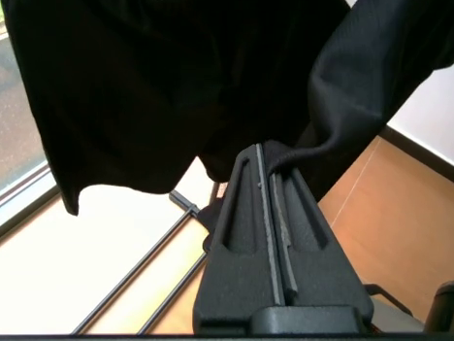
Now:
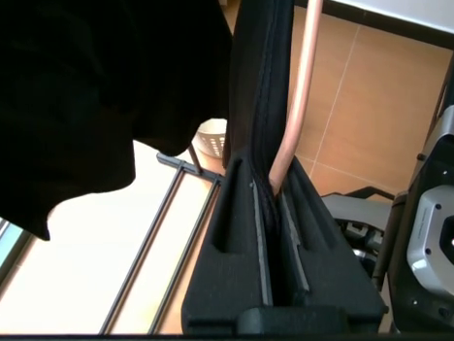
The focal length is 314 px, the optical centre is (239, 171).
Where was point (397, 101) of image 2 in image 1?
[404, 214]
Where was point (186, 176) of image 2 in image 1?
[192, 221]
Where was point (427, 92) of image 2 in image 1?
[432, 214]
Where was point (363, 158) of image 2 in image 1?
[365, 257]
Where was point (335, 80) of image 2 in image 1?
[351, 177]
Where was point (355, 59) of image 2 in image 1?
[372, 165]
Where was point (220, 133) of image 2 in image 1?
hidden
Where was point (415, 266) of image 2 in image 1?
out of view
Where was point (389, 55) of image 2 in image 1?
[402, 172]
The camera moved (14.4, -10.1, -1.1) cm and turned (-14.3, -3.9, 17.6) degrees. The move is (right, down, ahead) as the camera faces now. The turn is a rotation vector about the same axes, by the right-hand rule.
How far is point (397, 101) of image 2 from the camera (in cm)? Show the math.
Match in image 1: (404, 214)
Lens distortion: small
Without the rotation = (404, 214) rotated by (14.3, 3.9, -17.6) degrees = (429, 78)
Disparity in x = 429 - 397 = 32 px
Pixels from centre = 429 - 239 = 190 px
Depth = (focal length · move right - pixels from centre · move ahead) / disparity = (314 · 14.4 - 190 · (-1.1)) / 32 = (4521.6 - (-209)) / 32 = 4730.6 / 32 = 147.8 cm
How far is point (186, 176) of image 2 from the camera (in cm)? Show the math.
Match in image 1: (192, 221)
Lens distortion: small
Without the rotation = (192, 221) rotated by (14.3, 3.9, -17.6) degrees = (219, 152)
Disparity in x = 219 - 186 = 33 px
Pixels from centre = 219 - 239 = -20 px
Depth = (focal length · move right - pixels from centre · move ahead) / disparity = (314 · 14.4 - (-20) · (-1.1)) / 33 = (4521.6 - 22) / 33 = 4499.6 / 33 = 136.4 cm
